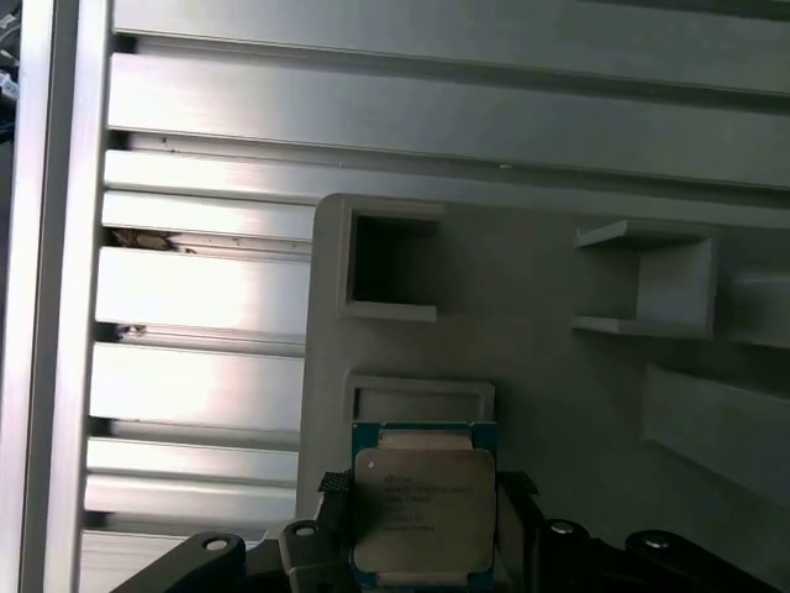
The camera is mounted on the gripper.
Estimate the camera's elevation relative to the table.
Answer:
204 millimeters
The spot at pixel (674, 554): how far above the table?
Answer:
110 millimeters
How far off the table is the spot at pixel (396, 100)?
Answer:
0 millimeters
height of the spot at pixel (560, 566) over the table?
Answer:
109 millimeters
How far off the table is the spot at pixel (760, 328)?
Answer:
21 millimeters
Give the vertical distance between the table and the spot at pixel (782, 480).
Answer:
75 millimeters
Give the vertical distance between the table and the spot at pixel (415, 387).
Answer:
19 millimeters
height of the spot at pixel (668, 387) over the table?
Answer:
20 millimeters
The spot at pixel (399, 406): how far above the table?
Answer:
18 millimeters
